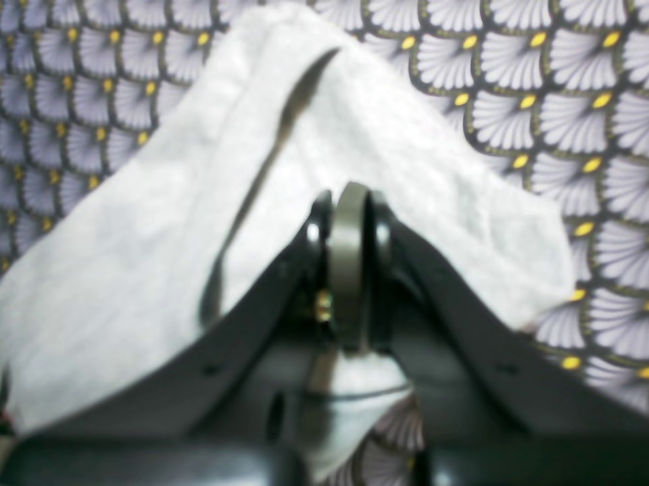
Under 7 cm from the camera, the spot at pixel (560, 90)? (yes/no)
No.
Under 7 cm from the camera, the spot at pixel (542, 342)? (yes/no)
No.
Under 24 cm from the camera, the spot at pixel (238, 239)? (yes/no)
Yes.
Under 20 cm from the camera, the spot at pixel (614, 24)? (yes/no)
Yes.
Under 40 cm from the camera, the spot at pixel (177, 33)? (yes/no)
Yes.
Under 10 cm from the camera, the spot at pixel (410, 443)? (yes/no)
No.
